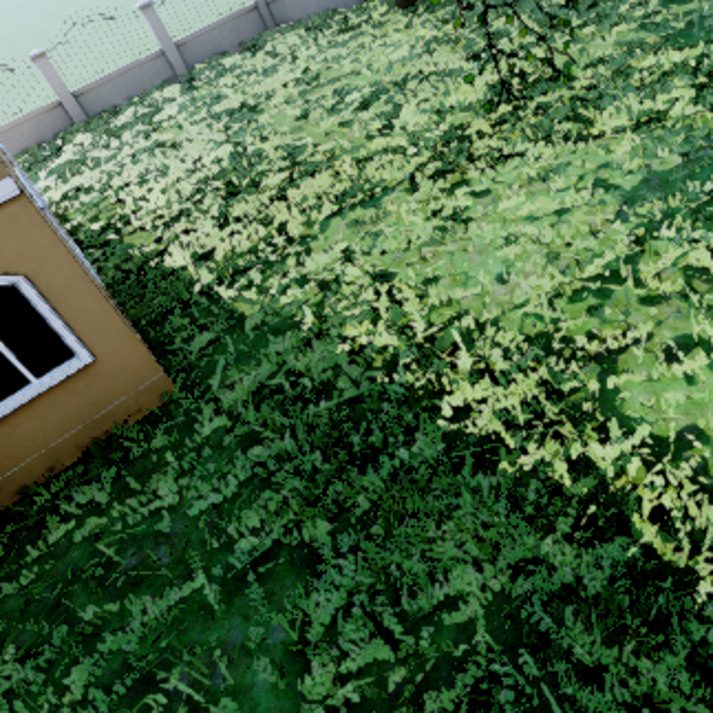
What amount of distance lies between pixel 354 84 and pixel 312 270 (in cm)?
824

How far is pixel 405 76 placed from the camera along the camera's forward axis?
54.0 feet

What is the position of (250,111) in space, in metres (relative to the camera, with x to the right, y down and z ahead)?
(-2.60, -6.35, 18.87)

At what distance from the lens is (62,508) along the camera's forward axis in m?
9.14

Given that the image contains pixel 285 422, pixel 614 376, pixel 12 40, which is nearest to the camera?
pixel 614 376

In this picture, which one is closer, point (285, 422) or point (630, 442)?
point (630, 442)

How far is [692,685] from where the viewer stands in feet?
15.5

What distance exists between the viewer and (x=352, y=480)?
7.53 m

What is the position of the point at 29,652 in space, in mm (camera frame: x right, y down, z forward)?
(-3220, 2987, 7743)

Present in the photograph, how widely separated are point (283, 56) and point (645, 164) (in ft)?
47.3

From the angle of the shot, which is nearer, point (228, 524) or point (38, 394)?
point (228, 524)

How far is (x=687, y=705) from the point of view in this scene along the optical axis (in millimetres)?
4650

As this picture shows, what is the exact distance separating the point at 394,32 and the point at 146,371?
1363 centimetres

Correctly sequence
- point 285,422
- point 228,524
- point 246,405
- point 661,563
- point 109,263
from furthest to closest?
point 109,263
point 246,405
point 285,422
point 228,524
point 661,563

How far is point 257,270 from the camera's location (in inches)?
477

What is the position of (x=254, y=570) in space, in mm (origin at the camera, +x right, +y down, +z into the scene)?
(-961, 2142, 7322)

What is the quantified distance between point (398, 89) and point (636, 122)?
6393mm

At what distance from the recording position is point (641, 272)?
27.6 feet

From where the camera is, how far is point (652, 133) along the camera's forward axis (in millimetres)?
10539

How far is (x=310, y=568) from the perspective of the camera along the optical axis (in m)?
7.07

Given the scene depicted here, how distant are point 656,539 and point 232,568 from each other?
4201mm

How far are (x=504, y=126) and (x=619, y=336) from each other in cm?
639

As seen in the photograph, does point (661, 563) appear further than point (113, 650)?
No
